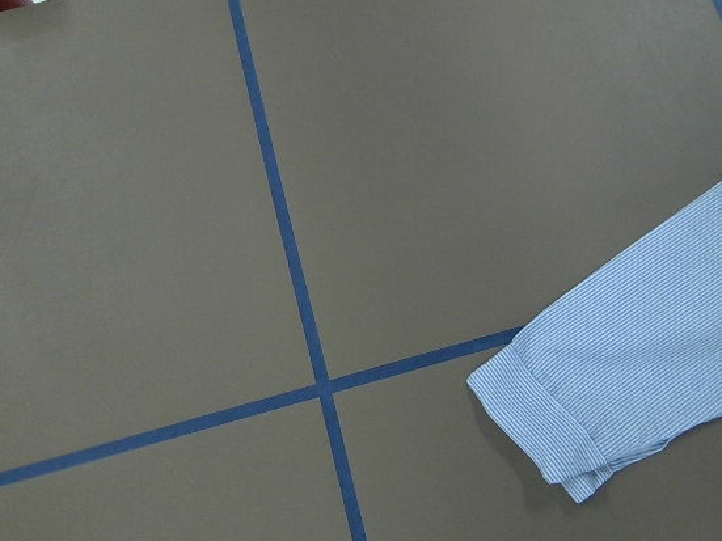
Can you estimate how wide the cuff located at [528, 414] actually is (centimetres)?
4.2 centimetres
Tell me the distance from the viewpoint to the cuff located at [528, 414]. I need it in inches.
17.1 inches
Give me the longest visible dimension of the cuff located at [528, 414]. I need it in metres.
0.114 metres
